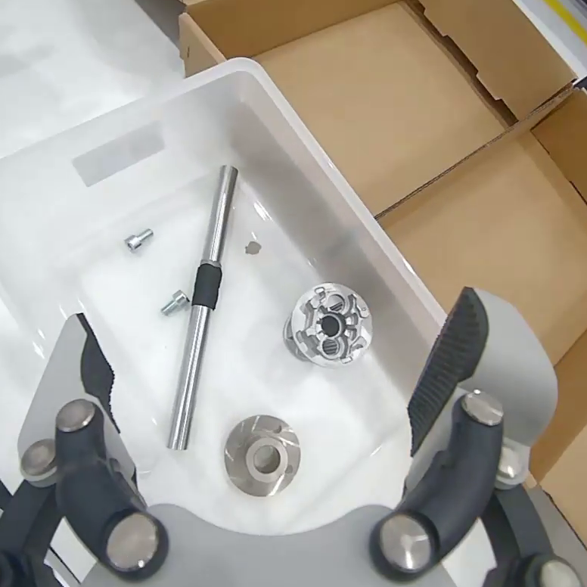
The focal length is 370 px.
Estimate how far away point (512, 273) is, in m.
0.354
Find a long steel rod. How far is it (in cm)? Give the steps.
Pixel: (202, 315)
Opposite edges: (173, 449), (232, 166)
Span in the image = sqrt((232 - 173)^2 + (449 - 166)^2) = 289 px
Real span ≈ 21.9 cm
Depth = focal length * real span / span in the image = 370 * 21.9 / 289 = 28.0 cm
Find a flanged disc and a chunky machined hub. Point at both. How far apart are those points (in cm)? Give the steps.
Flanged disc: pixel (262, 459), depth ≈ 26.0 cm
Chunky machined hub: pixel (330, 335), depth ≈ 25.0 cm
Difference in the image plane ≈ 10.1 cm
Depth difference = 26.0 - 25.0 = 1.0 cm
Distance = sqrt(difference in the image plane^2 + depth difference^2) = sqrt(10.1^2 + 1.0^2) = 10.1 cm
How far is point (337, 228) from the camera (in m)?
0.253
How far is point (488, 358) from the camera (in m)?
0.080
